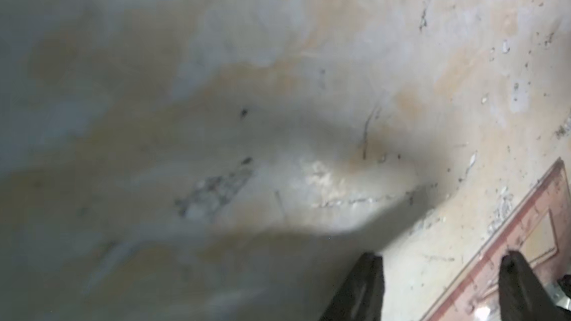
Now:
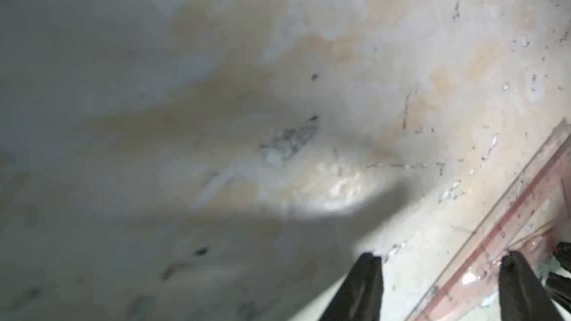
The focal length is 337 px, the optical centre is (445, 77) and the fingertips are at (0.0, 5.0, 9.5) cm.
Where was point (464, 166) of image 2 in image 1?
[437, 191]
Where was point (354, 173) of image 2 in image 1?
[304, 217]
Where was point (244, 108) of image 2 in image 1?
[148, 160]
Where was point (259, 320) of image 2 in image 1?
out of view
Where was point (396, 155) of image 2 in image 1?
[356, 190]
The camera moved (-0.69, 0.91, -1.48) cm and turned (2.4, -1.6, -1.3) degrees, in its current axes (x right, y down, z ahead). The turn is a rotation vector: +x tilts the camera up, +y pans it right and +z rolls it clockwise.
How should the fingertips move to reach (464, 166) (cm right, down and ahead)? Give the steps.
In image 1: (437, 191)
Lens distortion: small
Corrected for the turn = (437, 191) rotated by (-2.4, 1.6, 1.3) degrees = (444, 207)
Shift in y = 207 - 166 = 41 px
Pixels from centre = 207 - 77 = 130 px
Depth = (focal length * move down - pixels from centre * move ahead) / shift = (337 * 0.91 - 130 * (-1.48)) / 41 = (306.67 - (-192.4)) / 41 = 499.07 / 41 = 12.2 cm
Right of the camera ≈ 0.7 cm
Down from the camera ≈ 3.0 cm
Offset = (right, down, depth) - fingertips = (0.7, 3.0, 12.2) - (0.0, 5.0, 9.5) = (0.7, -2.0, 2.7) cm
Would the fingertips close on that exact spot? no
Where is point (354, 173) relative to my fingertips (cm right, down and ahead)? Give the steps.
In image 1: (304, 217)
Lens distortion: small
Corrected for the turn = (304, 217) rotated by (-2.4, 1.6, 1.3) degrees = (309, 229)
Shift in y = 229 - 173 = 56 px
Pixels from centre = 229 - 77 = 152 px
Depth = (focal length * move down - pixels from centre * move ahead) / shift = (337 * 0.91 - 152 * (-1.48)) / 56 = (306.67 - (-224.96)) / 56 = 531.63 / 56 = 9.5 cm
Right of the camera ≈ -2.6 cm
Down from the camera ≈ 2.5 cm
Offset = (right, down, depth) - fingertips = (-2.6, 2.5, 9.5) - (0.0, 5.0, 9.5) = (-2.6, -2.5, 0.0) cm
Would the fingertips close on that exact spot? no
